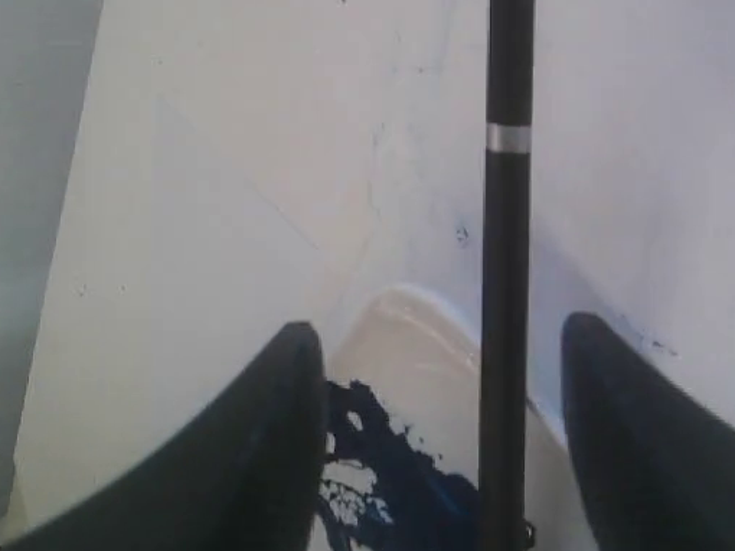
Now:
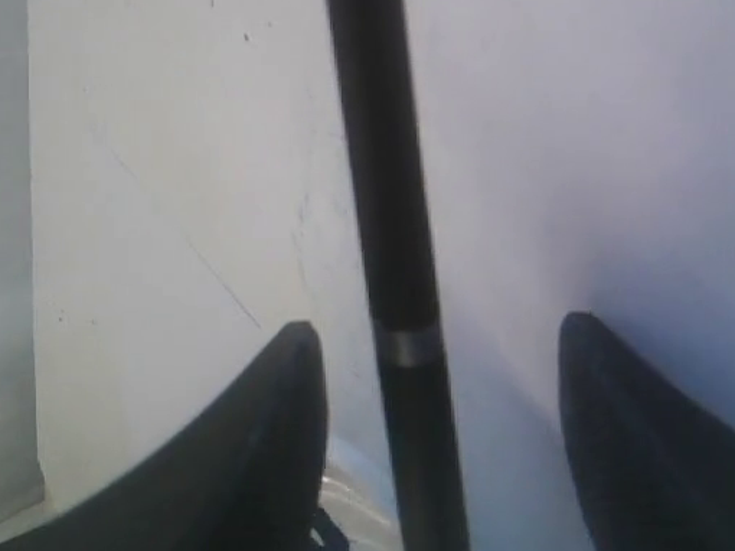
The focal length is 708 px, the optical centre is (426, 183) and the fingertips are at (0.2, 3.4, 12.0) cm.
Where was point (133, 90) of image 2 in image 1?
[212, 56]
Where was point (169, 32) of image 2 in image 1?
[262, 2]
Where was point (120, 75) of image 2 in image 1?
[200, 45]
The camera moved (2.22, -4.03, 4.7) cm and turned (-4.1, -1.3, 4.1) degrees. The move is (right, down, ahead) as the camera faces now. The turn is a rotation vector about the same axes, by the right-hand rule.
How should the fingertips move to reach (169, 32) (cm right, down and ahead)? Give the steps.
In image 1: (262, 2)
Lens distortion: small
With the camera's turn undone = (262, 2) rotated by (4.1, 1.3, -4.1) degrees = (261, -40)
Shift in x = 261 - 169 = 92 px
Pixels from centre = 261 - 426 = -165 px
Depth = (focal length · move right - pixels from centre · move ahead) / shift = (708 · 2.22 - (-165) · 4.7) / 92 = (1571.76 - (-775.5)) / 92 = 2347.26 / 92 = 25.5 cm
Right of the camera = (x - centre x) · depth / focal length = (169 - 426) · 25.5 / 708 = -9.3 cm
Down from the camera = (y - centre y) · depth / focal length = (32 - 183) · 25.5 / 708 = -5.4 cm
Offset = (right, down, depth) - fingertips = (-9.3, -5.4, 25.5) - (0.2, 3.4, 12.0) = (-9.5, -8.8, 13.5) cm
Between the fingers? no
